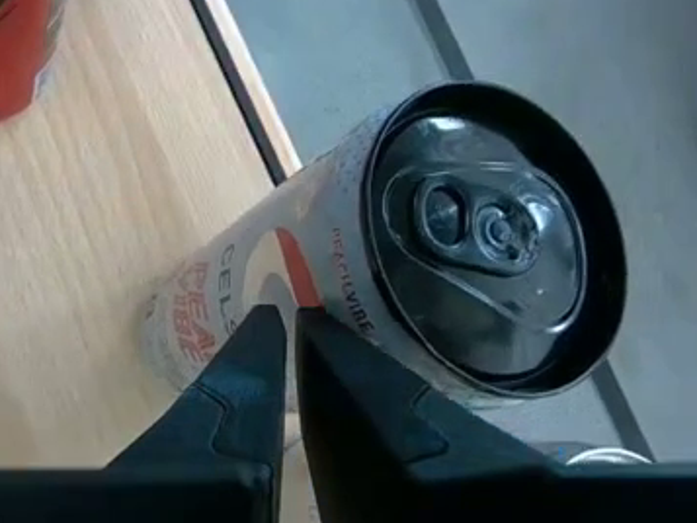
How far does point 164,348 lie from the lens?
0.202m

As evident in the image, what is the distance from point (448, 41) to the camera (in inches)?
65.04

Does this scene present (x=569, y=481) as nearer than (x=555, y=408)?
Yes

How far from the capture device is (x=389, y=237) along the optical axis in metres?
0.104

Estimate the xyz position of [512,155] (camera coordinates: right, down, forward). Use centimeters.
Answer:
(2.9, -2.0, 12.1)

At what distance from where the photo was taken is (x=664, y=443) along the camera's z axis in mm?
1707

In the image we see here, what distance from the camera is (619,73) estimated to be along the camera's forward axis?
1.968 m

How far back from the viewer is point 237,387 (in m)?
0.074

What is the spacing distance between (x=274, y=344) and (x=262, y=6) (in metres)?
1.436

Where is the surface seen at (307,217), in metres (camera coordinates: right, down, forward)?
(-0.008, -0.008, 0.113)

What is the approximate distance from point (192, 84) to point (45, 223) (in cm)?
8.7

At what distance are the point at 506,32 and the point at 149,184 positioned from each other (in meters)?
1.714

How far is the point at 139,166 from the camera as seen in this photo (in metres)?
0.239

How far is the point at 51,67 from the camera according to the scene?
22.9 cm

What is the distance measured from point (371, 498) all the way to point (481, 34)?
1.800 metres

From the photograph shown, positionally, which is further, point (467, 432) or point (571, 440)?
point (571, 440)

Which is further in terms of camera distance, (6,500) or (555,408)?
(555,408)

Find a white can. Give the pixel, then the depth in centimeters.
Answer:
[442,256], 10.7 centimeters
